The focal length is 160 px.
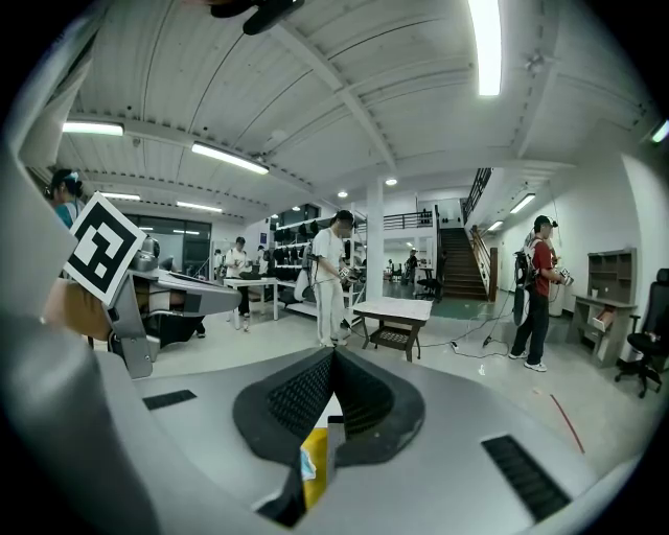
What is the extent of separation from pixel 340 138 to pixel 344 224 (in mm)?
1325

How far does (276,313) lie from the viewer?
8.729 ft

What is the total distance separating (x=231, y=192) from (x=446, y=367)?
504.6 cm

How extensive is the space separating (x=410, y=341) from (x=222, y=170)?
12.627 feet

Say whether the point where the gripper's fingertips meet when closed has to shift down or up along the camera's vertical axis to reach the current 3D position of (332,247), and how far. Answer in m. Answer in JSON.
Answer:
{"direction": "up", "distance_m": 0.285}

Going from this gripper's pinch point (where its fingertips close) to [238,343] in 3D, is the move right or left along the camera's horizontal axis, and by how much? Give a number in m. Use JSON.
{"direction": "left", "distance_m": 1.250}

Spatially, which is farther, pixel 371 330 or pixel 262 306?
pixel 262 306

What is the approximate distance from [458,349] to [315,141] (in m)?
3.367

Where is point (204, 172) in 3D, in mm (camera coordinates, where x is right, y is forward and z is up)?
(-2572, 2251, 1847)

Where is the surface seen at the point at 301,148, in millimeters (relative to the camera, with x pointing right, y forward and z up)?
(-538, 2047, 1820)

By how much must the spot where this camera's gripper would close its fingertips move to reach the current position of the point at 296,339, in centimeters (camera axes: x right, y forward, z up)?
(-54.0, 188.8, -91.1)

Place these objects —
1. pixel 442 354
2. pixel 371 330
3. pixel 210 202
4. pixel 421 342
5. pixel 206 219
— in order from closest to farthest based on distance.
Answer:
pixel 442 354 → pixel 421 342 → pixel 371 330 → pixel 210 202 → pixel 206 219

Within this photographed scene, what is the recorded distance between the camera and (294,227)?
9.410 ft

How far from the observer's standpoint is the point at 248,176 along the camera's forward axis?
2.639 metres

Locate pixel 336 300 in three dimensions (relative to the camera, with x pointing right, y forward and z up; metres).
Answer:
(-0.009, 1.860, -0.390)

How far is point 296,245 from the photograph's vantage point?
9.278 ft

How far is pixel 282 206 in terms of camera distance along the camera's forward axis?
12.670ft

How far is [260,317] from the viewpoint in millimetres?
2737

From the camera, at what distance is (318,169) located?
8.661 ft

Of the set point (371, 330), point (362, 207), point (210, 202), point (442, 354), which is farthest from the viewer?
point (362, 207)

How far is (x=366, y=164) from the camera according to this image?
2453mm

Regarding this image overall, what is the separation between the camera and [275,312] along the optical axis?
2.660 metres

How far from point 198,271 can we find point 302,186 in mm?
4537

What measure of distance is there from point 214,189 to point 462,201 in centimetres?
843.3

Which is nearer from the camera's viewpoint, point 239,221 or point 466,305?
point 466,305

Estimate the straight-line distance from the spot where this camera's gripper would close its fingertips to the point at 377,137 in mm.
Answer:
2292

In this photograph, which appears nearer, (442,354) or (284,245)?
(442,354)
